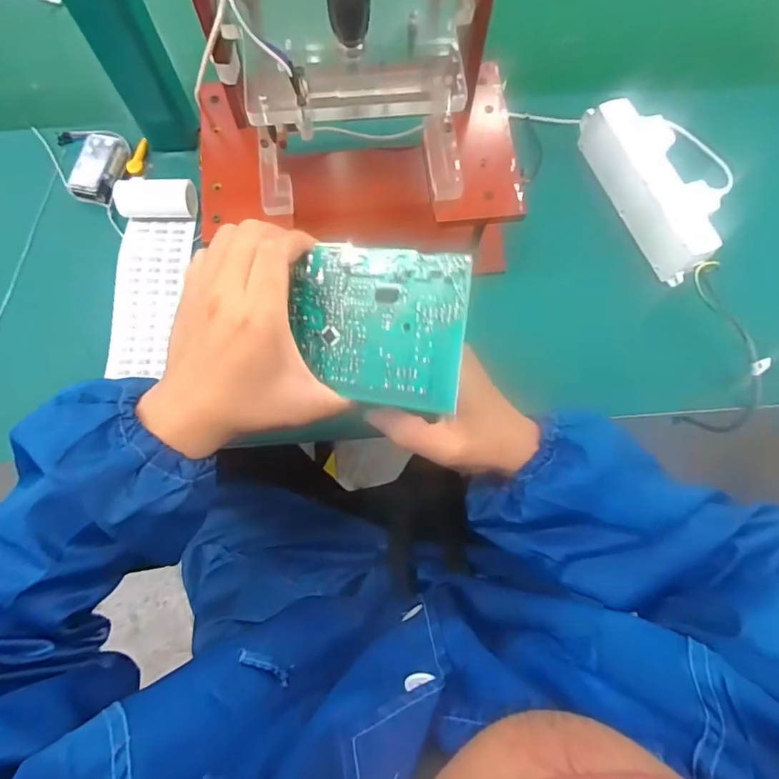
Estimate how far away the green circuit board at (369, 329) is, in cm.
30.1
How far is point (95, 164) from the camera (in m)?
0.497
